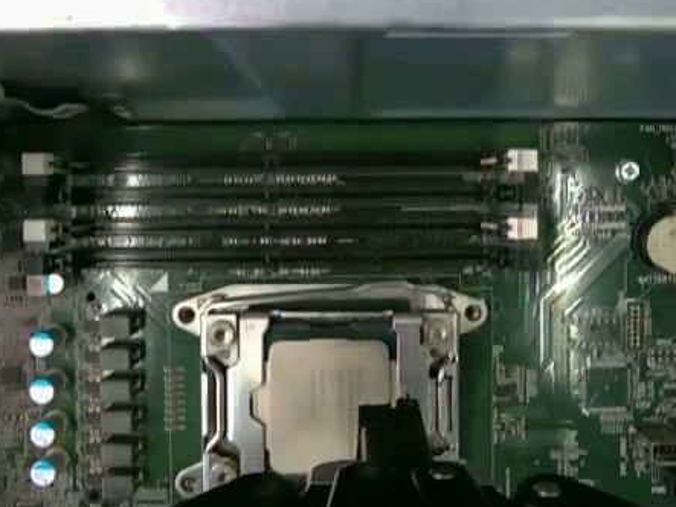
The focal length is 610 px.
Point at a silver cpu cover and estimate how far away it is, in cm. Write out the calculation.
Pixel: (295, 355)
Edges: (203, 390), (456, 385)
Size in the image = √((456 - 203)² + (390 - 385)²) = 253 px
Physical size ≈ 8.1 cm
Distance = focal length · physical size / size in the image = 610 · 8.1 / 253 = 19.5 cm
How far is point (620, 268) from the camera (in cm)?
20.1
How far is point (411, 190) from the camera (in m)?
0.20
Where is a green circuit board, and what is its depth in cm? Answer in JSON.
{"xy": [600, 353], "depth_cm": 20.1}
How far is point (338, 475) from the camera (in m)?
0.11
